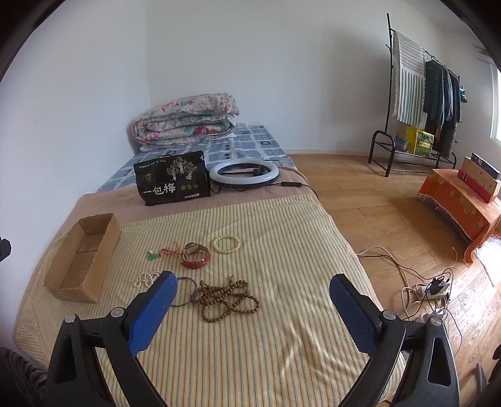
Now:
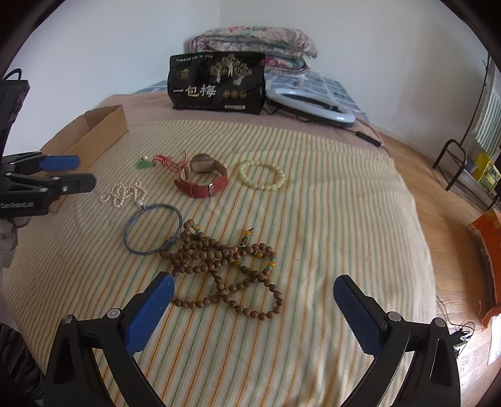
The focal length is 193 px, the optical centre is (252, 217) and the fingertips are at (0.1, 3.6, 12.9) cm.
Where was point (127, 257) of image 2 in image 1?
[173, 310]
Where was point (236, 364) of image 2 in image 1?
[249, 336]
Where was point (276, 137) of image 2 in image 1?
[227, 214]
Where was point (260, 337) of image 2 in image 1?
[255, 320]
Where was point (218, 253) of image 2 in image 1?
[221, 291]
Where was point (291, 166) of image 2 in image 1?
[242, 232]
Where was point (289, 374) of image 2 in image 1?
[276, 333]
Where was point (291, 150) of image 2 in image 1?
[239, 220]
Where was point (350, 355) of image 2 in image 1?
[305, 316]
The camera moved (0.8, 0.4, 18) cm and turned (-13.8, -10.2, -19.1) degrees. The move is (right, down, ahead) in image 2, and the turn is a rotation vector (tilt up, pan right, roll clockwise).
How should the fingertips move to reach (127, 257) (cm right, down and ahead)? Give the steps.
Same point in image 1: (173, 310)
Lens distortion: noticeable, but triangulation still works here
Corrected for the turn = (173, 310) rotated by (13.8, 10.2, 19.1) degrees = (199, 234)
Disparity in x = 199 - 127 = 72 px
Pixels from centre = 199 - 252 = -53 px
Depth = (focal length * move right - pixels from centre * move ahead) / disparity = (193 * 0.8 - (-53) * 18) / 72 = (154.4 - (-954)) / 72 = 1108.4 / 72 = 15.4 cm
Right of the camera ~ -11.9 cm
Down from the camera ~ 3.8 cm
From the fingertips = (right, down, depth) - fingertips = (-11.9, 3.8, 15.4) - (0.1, 3.6, 12.9) = (-12.0, 0.2, 2.5) cm
Between the fingers? no
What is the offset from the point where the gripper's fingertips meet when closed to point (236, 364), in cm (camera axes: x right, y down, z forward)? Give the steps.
Same point in image 1: (249, 336)
Lens distortion: noticeable, but triangulation still works here
Corrected for the turn = (249, 336) rotated by (13.8, 10.2, 19.1) degrees = (254, 278)
Disparity in y = 278 - 364 = -86 px
Pixels from centre = 278 - 217 = 61 px
Depth = (focal length * move down - pixels from centre * move ahead) / disparity = (193 * 0.4 - 61 * 18) / (-86) = (77.2 - 1098) / (-86) = -1020.8 / (-86) = 11.9 cm
Right of the camera ~ -1.2 cm
Down from the camera ~ 11.5 cm
From the fingertips = (right, down, depth) - fingertips = (-1.2, 11.5, 11.9) - (0.1, 3.6, 12.9) = (-1.3, 7.9, -1.0) cm
Between the fingers? no
